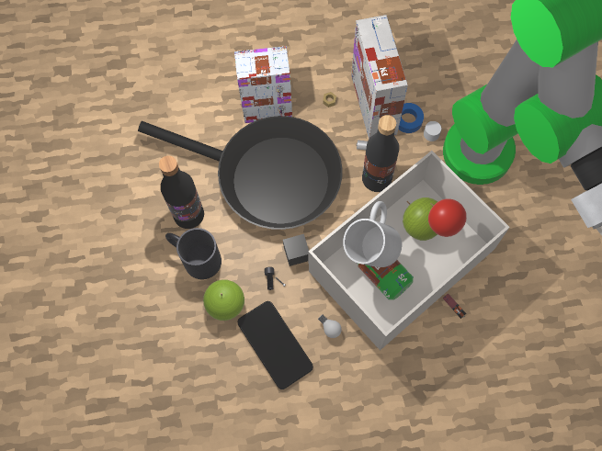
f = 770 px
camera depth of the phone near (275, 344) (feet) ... 5
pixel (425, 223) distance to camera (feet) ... 5
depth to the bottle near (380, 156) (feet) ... 5
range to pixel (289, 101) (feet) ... 5
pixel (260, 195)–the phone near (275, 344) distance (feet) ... 1
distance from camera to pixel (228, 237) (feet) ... 5
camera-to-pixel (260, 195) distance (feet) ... 5
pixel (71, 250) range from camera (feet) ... 5
